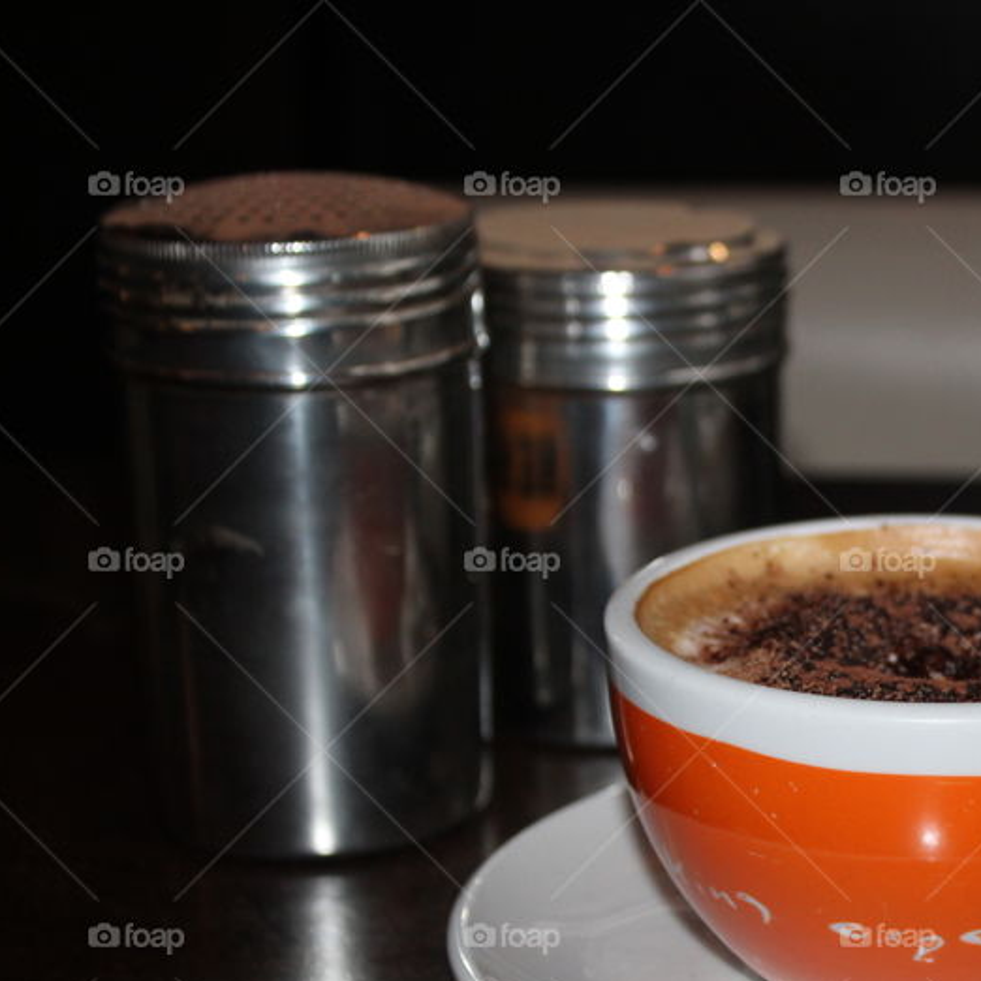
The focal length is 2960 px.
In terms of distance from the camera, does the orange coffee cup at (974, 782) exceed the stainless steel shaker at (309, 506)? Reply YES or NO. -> NO
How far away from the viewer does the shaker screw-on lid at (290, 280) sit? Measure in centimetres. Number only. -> 51.5
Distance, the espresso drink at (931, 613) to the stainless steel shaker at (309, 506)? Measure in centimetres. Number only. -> 11.4
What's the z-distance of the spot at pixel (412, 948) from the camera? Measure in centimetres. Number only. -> 51.2
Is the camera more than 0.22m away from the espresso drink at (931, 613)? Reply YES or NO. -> YES
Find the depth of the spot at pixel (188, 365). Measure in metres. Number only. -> 0.520
